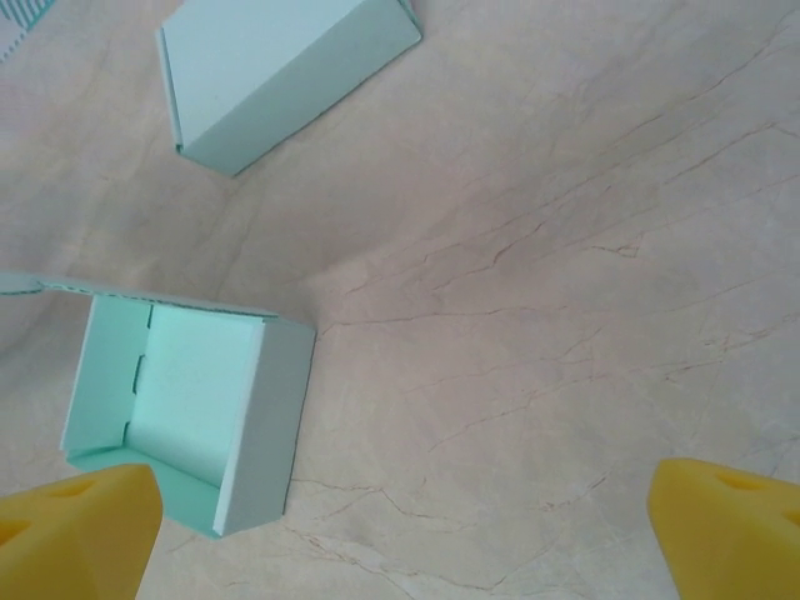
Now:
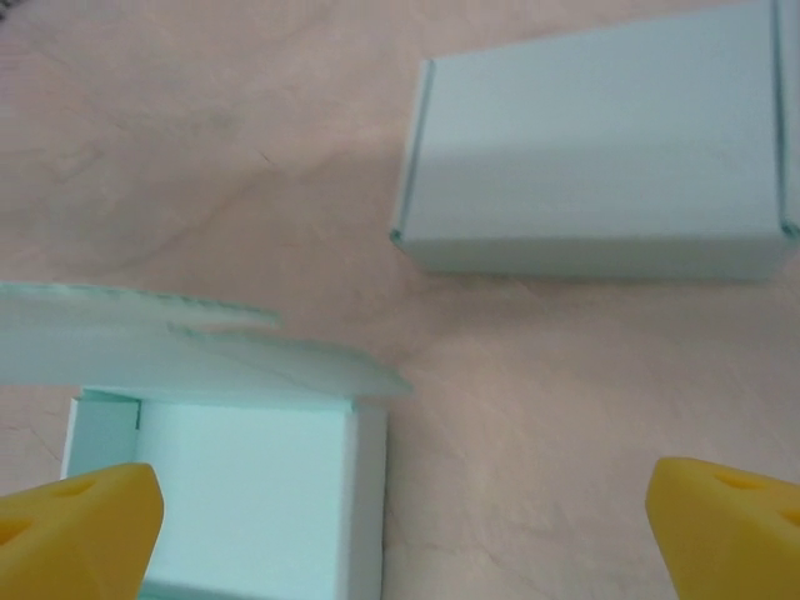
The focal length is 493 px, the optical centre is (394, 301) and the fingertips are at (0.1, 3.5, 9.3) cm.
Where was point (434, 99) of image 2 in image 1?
[171, 49]
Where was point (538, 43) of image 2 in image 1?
out of view
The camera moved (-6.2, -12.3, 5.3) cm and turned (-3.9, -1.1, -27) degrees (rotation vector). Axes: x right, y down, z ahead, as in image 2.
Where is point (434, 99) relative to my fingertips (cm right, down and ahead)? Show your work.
In image 1: (171, 49)
Lens distortion: small
Corrected for the turn = (171, 49) rotated by (3.9, 1.1, 27) degrees = (324, -68)
Disparity in y = -68 − 99 = -167 px
Pixels from centre = -68 − 301 = -369 px
Depth = (focal length × move down − pixels from centre × move ahead) ÷ disparity = (493 × (-12.3) − (-369) × 5.3) ÷ (-167) = (-6063.9 − (-1955.7)) ÷ (-167) = -4108.2 ÷ (-167) = 24.6 cm
Right of the camera = (x − centre x) × depth ÷ focal length = (434 − 394) × 24.6 ÷ 493 = 2.0 cm
Down from the camera = (y − centre y) × depth ÷ focal length = (99 − 301) × 24.6 ÷ 493 = -10.1 cm
From the fingertips = (right, down, depth) − fingertips = (2.0, -10.1, 24.6) − (0.1, 3.5, 9.3) = (1.9, -13.6, 15.3) cm
Between the fingers? no
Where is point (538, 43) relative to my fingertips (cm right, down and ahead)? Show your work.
In image 1: out of view, so can't triangulate
Depth by eye ≈ 22.5 cm
Right of the camera = (x − centre x) × depth ÷ focal length = (538 − 394) × 22.5 ÷ 493 = 6.6 cm
Down from the camera = (y − centre y) × depth ÷ focal length = (43 − 301) × 22.5 ÷ 493 = -11.8 cm
From the fingertips = (right, down, depth) − fingertips = (6.6, -11.8, 22.5) − (0.1, 3.5, 9.3) = (6.5, -15.3, 13.2) cm
Between the fingers? no
